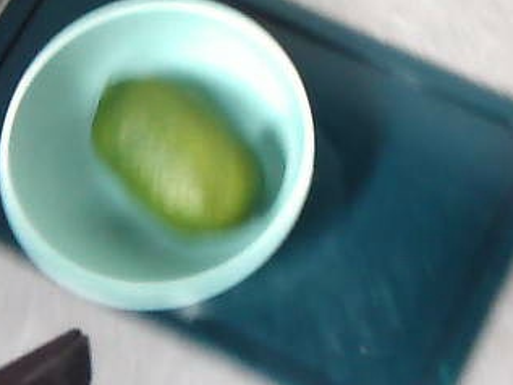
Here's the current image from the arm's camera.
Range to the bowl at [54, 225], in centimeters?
28.4
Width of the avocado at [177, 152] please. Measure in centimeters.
4.6
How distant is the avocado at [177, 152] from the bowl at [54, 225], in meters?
0.056
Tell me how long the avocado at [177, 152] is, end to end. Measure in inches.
3.1
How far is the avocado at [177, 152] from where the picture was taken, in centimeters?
28.1
